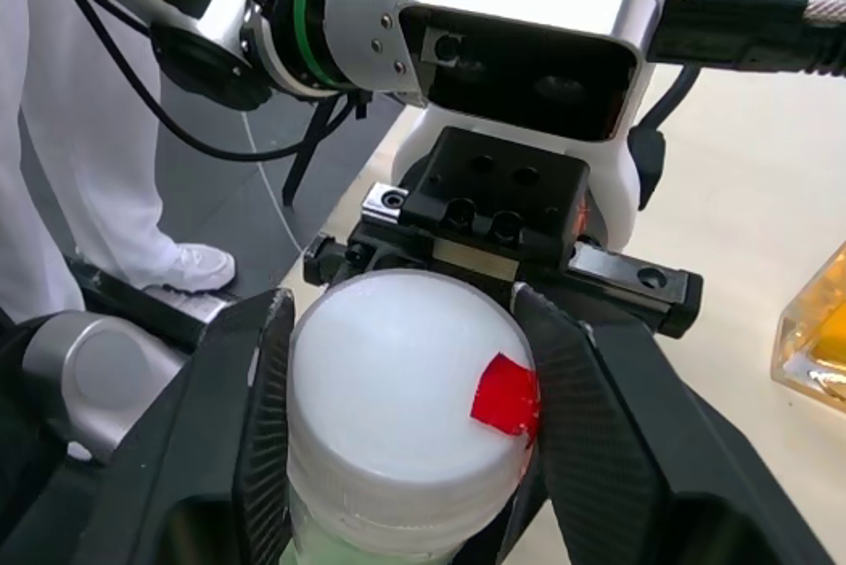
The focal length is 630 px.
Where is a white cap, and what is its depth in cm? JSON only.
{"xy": [394, 466], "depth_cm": 8.5}
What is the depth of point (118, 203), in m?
0.975
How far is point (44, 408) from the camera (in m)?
0.446
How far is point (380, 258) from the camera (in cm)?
13.6
